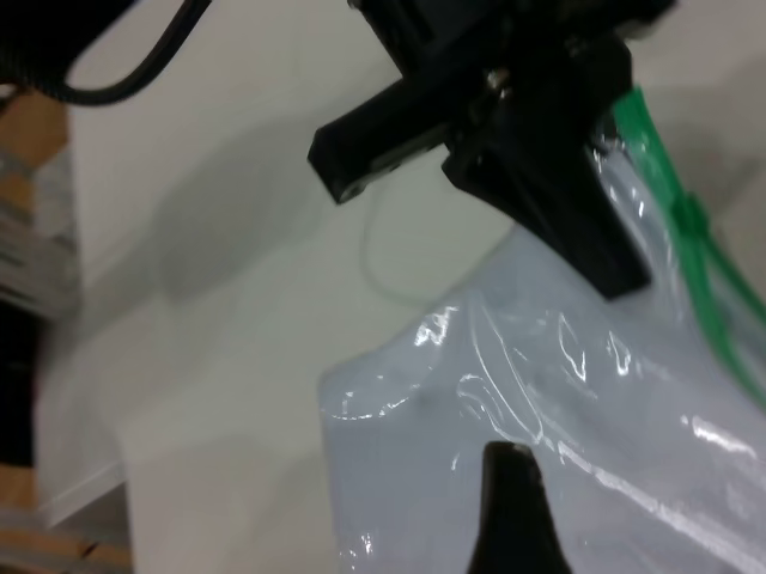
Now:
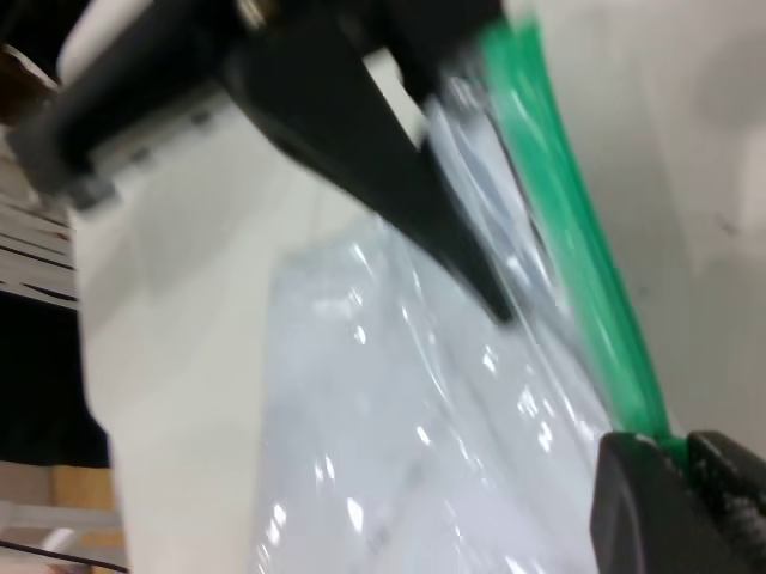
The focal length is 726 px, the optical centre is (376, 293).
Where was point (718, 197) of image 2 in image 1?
[691, 336]
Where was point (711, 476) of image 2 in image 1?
on the gripper
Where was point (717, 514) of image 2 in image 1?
on the gripper
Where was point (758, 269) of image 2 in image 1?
[714, 392]
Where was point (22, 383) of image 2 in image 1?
out of view
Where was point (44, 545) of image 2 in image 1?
out of view
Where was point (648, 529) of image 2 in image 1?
on the gripper
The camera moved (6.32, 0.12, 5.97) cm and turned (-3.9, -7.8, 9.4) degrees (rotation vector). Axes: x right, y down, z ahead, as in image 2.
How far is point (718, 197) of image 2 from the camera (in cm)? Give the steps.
In image 1: (691, 336)
Lens distortion: small
Without the rotation = (691, 336) rotated by (3.9, 7.8, -9.4) degrees = (815, 224)
Parallax in x = 815 - 718 = 97 px
Pixels from centre = 815 - 376 = 439 px
Depth = (focal length * move right - pixels from centre * move ahead) / parallax = (726 * 6.32 - 439 * 5.97) / 97 = (4588.32 - 2620.83) / 97 = 1967.49 / 97 = 20.3 cm
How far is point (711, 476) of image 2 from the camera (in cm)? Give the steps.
In image 1: it moves with the camera, so can't triangulate
Depth by eye ~ 10.6 cm
